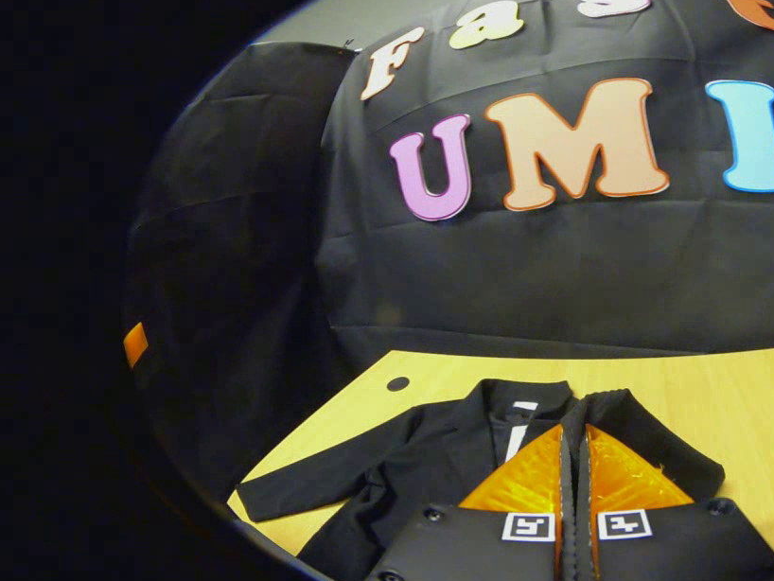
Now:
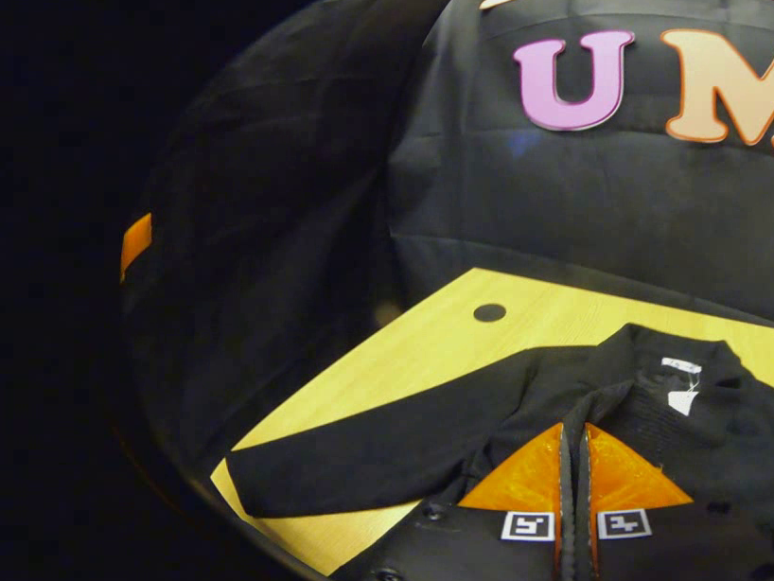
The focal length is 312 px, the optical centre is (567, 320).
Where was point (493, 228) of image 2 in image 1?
[406, 311]
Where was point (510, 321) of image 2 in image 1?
[412, 387]
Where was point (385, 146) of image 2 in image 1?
[309, 248]
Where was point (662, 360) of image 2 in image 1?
[514, 403]
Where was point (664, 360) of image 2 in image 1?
[515, 403]
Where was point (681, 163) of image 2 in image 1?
[528, 230]
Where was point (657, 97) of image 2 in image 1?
[495, 175]
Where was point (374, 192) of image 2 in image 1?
[310, 290]
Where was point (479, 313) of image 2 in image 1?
[390, 385]
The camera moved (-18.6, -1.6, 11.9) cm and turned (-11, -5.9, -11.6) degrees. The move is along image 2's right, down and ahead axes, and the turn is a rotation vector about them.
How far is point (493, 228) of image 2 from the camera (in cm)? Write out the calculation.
Match in image 1: (406, 311)
Lens distortion: too large to triangulate
Depth by eye ≈ 79.8 cm
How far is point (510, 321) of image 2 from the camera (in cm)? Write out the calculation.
Match in image 1: (412, 387)
Lens distortion: too large to triangulate
Depth by eye ≈ 50.7 cm
